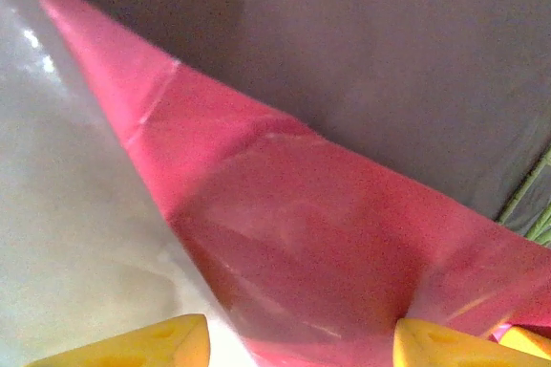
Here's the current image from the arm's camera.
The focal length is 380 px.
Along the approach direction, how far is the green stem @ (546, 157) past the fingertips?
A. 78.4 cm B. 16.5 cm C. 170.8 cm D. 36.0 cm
B
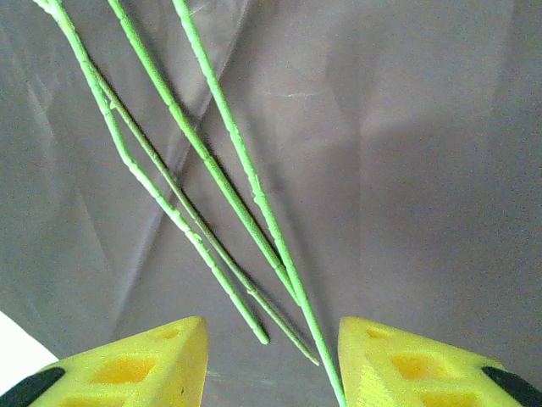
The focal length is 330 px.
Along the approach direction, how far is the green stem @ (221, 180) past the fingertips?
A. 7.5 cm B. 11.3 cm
B
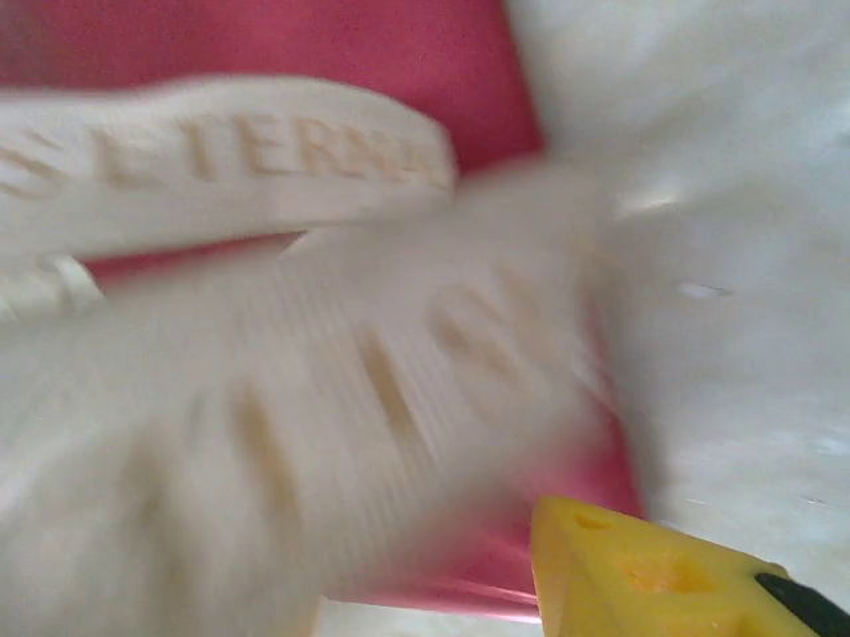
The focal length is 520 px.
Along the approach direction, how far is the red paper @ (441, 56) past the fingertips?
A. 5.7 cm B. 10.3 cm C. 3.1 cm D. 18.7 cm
B
